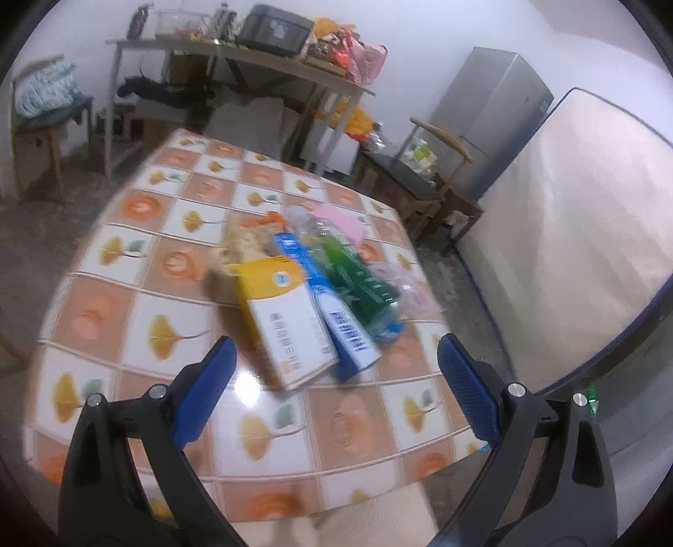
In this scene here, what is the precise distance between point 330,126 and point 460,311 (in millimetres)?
1543

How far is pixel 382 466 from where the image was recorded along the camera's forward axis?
0.221m

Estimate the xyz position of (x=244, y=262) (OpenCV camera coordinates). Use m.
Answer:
(-0.106, -0.006, 0.280)

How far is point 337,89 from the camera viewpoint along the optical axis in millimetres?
794

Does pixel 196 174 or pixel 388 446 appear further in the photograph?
pixel 196 174

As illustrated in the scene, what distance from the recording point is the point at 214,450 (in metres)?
0.170

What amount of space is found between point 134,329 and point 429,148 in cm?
223.4

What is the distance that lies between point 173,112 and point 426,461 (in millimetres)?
1413

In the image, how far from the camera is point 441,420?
0.956 feet

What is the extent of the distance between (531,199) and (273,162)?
166.2cm

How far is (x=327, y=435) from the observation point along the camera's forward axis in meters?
0.228

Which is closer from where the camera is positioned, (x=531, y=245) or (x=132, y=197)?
(x=132, y=197)

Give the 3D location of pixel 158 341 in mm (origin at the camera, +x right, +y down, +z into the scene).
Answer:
(-185, 76, 212)

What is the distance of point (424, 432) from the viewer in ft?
0.887

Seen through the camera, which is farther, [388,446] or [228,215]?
[228,215]

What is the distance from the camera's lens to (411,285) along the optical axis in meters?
0.333

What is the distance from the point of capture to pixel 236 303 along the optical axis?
0.960 feet

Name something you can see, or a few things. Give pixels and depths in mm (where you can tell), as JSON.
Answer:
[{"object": "bench", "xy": [378, 508]}, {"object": "bottle", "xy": [337, 248], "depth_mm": 342}, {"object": "carton", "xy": [286, 324], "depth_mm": 247}, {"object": "narrow box", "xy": [344, 333], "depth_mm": 276}]
